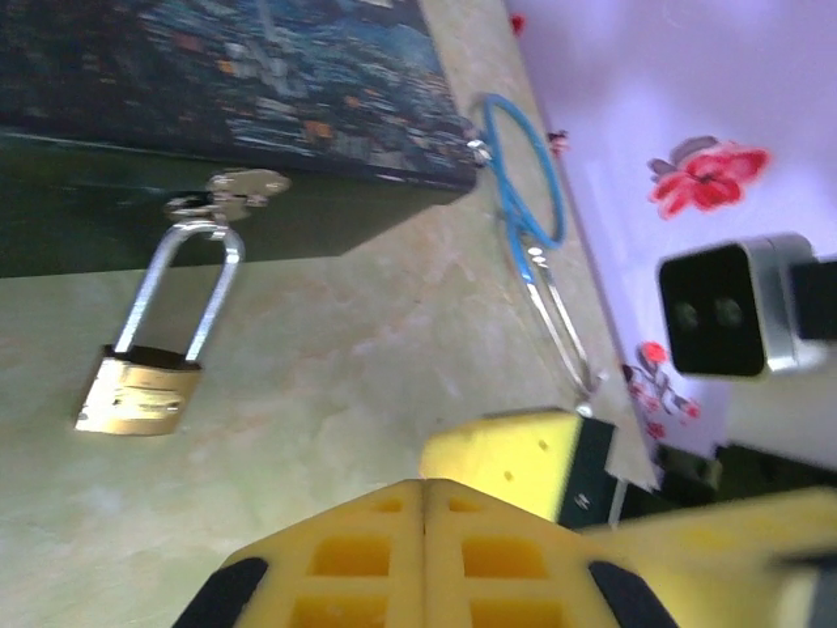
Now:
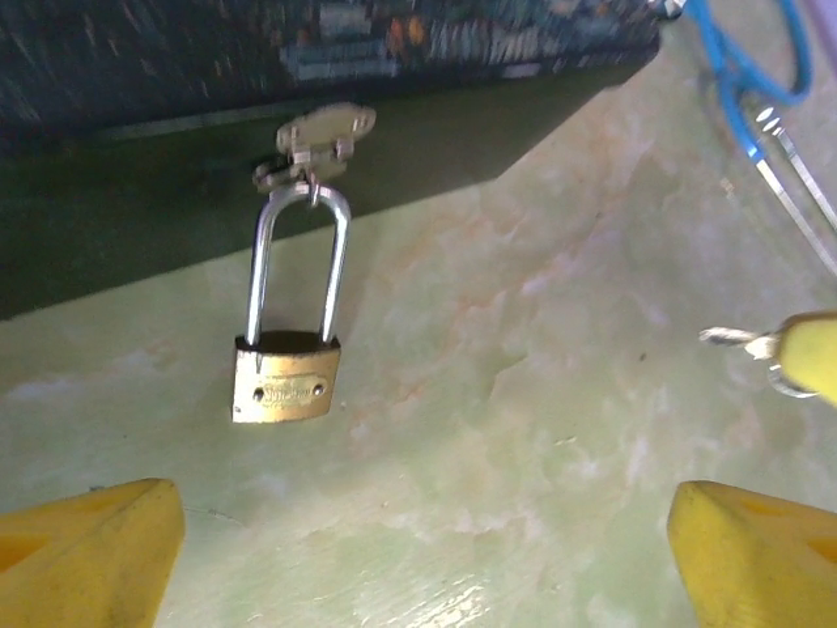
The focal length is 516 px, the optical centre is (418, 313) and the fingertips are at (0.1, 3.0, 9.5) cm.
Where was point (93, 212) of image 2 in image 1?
[23, 200]
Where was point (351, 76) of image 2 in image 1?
[279, 148]
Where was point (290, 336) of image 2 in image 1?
[158, 353]
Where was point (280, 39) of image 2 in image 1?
[228, 108]
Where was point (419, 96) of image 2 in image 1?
[320, 176]
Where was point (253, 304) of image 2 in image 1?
[133, 316]
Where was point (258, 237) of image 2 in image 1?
[154, 258]
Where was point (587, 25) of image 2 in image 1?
[434, 158]
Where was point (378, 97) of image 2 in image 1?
[294, 169]
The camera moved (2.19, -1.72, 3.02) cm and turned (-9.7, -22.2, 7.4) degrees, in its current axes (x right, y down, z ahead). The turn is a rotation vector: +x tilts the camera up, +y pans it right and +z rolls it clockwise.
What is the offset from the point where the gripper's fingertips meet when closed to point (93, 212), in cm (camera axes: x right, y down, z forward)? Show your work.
In image 1: (23, 200)
Lens distortion: small
Corrected for the turn = (23, 200) rotated by (9.7, 22.2, -7.4) degrees = (254, 168)
Parallax in x = 254 − 93 = 161 px
Pixels from centre = 254 − 418 = -164 px
Depth = (focal length × move right − pixels from centre × move ahead) / parallax = (516 × 2.19 − (-164) × 3.02) / 161 = (1130.04 − (-495.28)) / 161 = 1625.32 / 161 = 10.1 cm
Right of the camera = (x − centre x) × depth / focal length = (93 − 418) × 10.1 / 516 = -6.4 cm
Down from the camera = (y − centre y) × depth / focal length = (212 − 313) × 10.1 / 516 = -2.0 cm
Offset = (right, down, depth) − fingertips = (-6.4, -2.0, 10.1) − (0.1, 3.0, 9.5) = (-6.5, -5.0, 0.6) cm
Would the fingertips close on that exact spot? no
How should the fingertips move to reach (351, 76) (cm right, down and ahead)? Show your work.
In image 1: (279, 148)
Lens distortion: small
Corrected for the turn = (279, 148) rotated by (9.7, 22.2, -7.4) degrees = (453, 60)
Parallax in x = 453 − 351 = 102 px
Pixels from centre = 453 − 418 = 35 px
Depth = (focal length × move right − pixels from centre × move ahead) / parallax = (516 × 2.19 − 35 × 3.02) / 102 = (1130.04 − 105.7) / 102 = 1024.34 / 102 = 10.0 cm
Right of the camera = (x − centre x) × depth / focal length = (351 − 418) × 10.0 / 516 = -1.3 cm
Down from the camera = (y − centre y) × depth / focal length = (76 − 313) × 10.0 / 516 = -4.6 cm
Offset = (right, down, depth) − fingertips = (-1.3, -4.6, 10.0) − (0.1, 3.0, 9.5) = (-1.4, -7.6, 0.5) cm
Would the fingertips close on that exact spot? no
